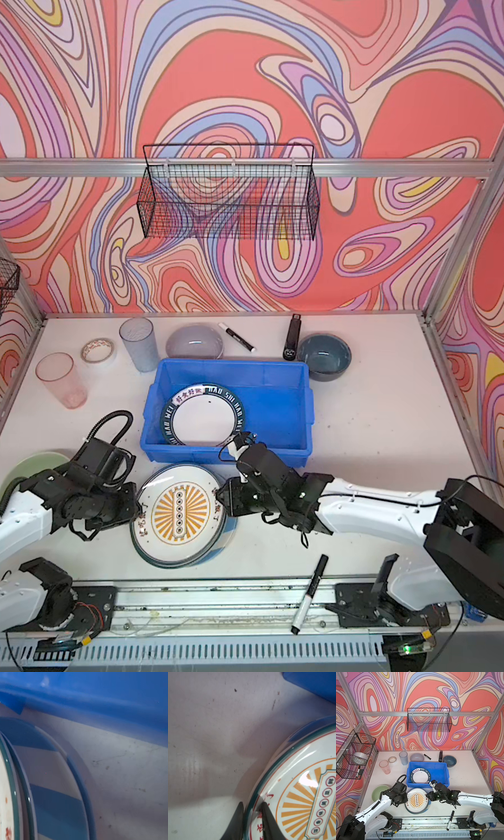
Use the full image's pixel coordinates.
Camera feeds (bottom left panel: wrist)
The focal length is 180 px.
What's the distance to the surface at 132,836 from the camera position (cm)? 13.6 cm.
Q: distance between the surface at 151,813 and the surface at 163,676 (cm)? 10.2 cm.
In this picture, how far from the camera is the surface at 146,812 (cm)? 13.7 cm.
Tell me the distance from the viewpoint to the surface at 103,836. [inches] 5.5 in.
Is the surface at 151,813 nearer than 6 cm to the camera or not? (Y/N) N.
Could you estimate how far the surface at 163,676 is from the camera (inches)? 2.0 in.
